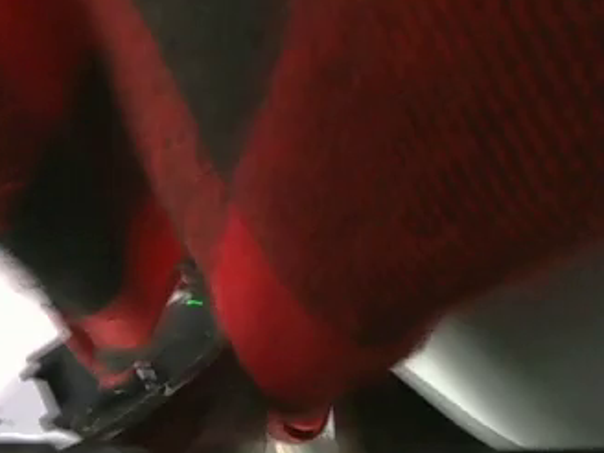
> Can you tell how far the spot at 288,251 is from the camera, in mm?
Roughly 76 mm.
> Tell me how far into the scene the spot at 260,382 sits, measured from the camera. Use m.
It's about 0.099 m away.
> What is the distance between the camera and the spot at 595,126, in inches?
It's roughly 2.5 in from the lens.
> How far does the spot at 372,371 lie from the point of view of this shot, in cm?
9.0 cm.
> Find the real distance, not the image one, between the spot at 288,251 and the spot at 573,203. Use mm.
About 29 mm, straight-line.
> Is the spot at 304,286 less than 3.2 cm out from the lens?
no
